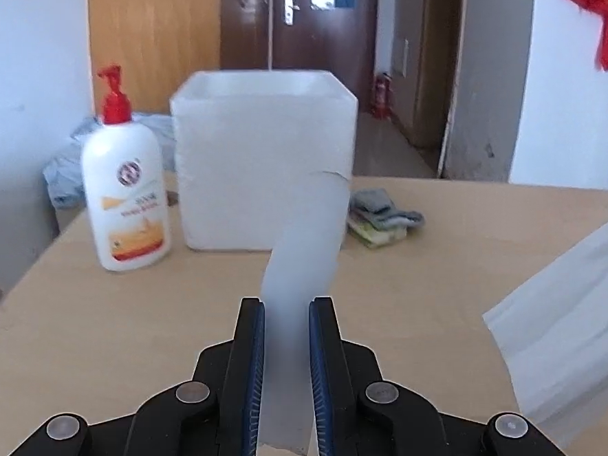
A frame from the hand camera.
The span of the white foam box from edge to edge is 167 millimetres.
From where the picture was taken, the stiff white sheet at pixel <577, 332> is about 133 millimetres away.
